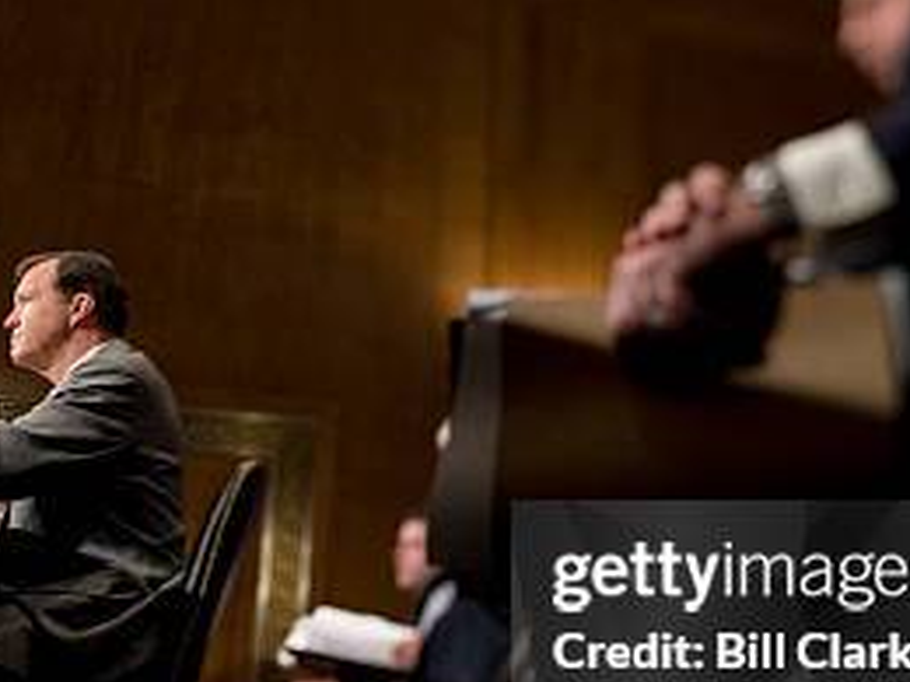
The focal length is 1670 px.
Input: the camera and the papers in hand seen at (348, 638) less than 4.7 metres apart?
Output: Yes.
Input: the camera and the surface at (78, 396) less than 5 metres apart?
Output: Yes.
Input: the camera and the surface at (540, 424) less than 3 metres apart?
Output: Yes.
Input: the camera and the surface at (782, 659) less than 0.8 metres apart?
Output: No.
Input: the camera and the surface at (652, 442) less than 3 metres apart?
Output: Yes.
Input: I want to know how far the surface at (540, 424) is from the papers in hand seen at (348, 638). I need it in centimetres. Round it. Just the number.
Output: 190
